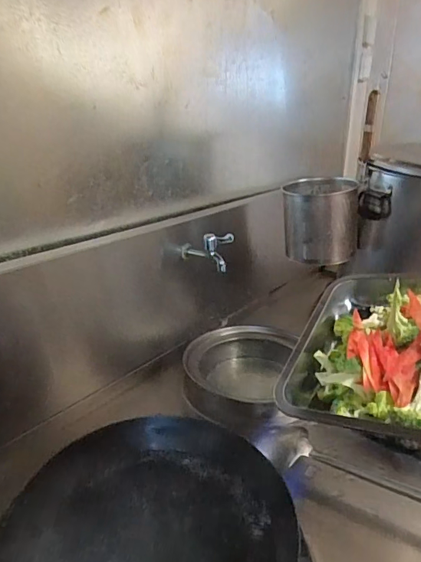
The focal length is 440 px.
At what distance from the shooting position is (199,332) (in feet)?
3.76

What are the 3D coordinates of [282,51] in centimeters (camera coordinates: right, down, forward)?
(22.2, -70.9, 135.0)

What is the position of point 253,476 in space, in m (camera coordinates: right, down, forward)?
(0.060, 0.271, 0.607)

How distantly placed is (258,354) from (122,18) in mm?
804

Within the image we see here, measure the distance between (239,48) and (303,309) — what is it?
33.44 inches

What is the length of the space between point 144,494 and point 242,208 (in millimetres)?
819

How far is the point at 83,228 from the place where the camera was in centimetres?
96.0

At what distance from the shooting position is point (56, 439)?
34.21 inches

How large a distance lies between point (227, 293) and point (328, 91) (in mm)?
879

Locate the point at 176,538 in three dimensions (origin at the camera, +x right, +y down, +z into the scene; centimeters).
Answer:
(-4.5, 33.3, 56.6)

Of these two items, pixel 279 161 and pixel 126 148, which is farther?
pixel 279 161

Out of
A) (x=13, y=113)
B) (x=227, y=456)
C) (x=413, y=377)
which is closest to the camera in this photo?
(x=413, y=377)

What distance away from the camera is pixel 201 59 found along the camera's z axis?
1122 millimetres

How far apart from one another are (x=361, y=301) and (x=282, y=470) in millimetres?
323

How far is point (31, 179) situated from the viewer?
0.89 meters

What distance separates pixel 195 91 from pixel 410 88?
0.92m

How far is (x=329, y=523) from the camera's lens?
2.245 ft

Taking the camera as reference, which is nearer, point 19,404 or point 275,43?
point 19,404

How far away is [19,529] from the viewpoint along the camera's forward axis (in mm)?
522

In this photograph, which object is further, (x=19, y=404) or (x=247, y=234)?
(x=247, y=234)

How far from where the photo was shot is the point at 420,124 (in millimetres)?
1714

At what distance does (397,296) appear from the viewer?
474 millimetres

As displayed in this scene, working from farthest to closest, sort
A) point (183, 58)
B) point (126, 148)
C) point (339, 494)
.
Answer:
point (183, 58) → point (126, 148) → point (339, 494)
